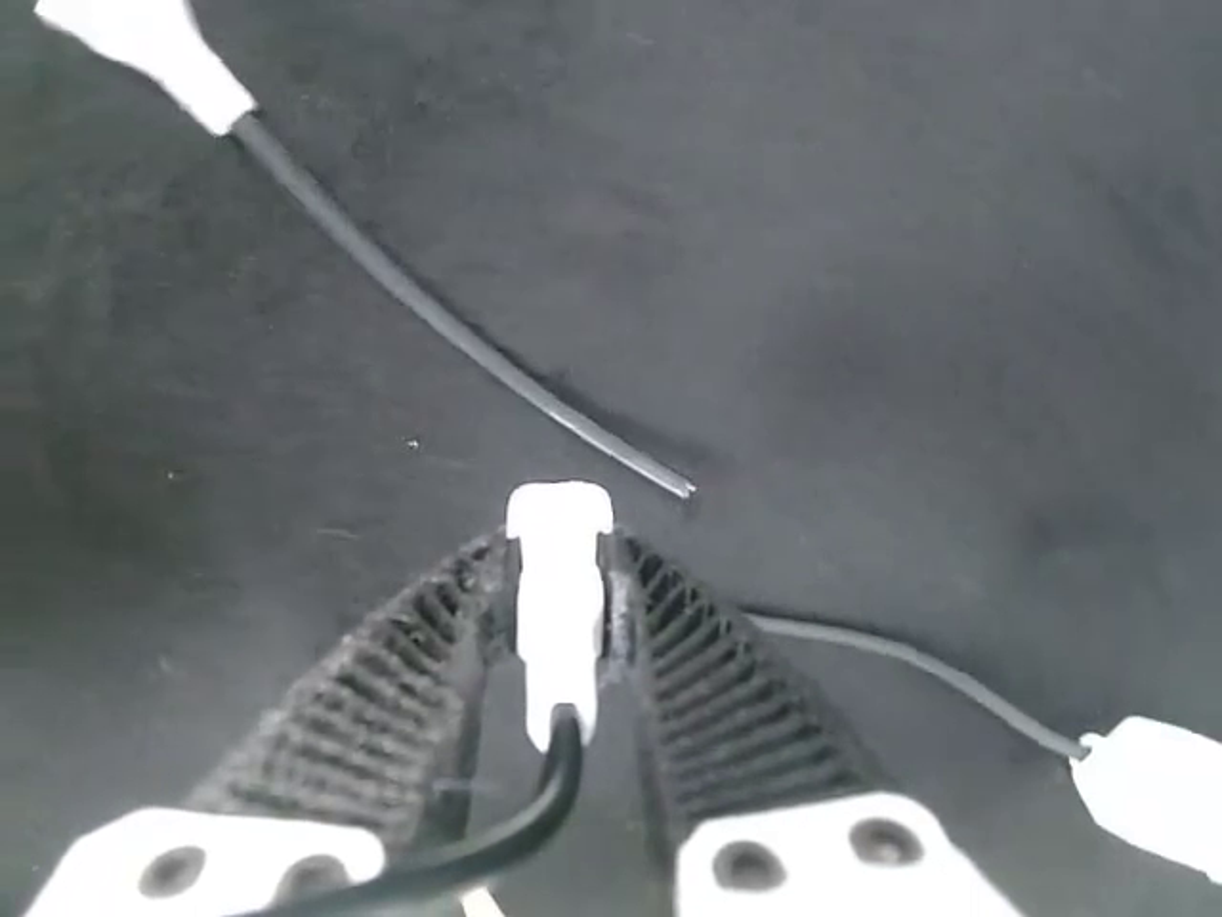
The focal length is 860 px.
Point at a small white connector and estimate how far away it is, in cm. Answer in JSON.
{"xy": [558, 520], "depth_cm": 13.1}
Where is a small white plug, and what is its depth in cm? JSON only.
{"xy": [1148, 778], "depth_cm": 23.2}
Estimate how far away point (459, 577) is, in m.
0.118
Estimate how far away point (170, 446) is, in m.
0.213
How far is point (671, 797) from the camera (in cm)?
8.5
